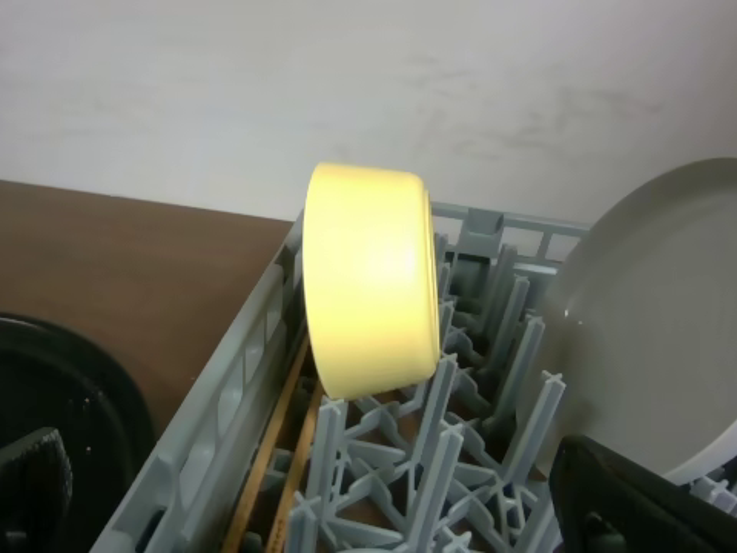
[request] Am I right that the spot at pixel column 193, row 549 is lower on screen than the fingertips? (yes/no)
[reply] yes
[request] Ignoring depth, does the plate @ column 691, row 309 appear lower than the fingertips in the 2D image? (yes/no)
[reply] no
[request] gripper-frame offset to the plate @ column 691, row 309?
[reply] right by 19.7 centimeters, down by 4.9 centimeters, forward by 15.1 centimeters
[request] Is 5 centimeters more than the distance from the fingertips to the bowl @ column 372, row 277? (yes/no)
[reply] no
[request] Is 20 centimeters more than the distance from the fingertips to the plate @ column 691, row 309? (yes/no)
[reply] no
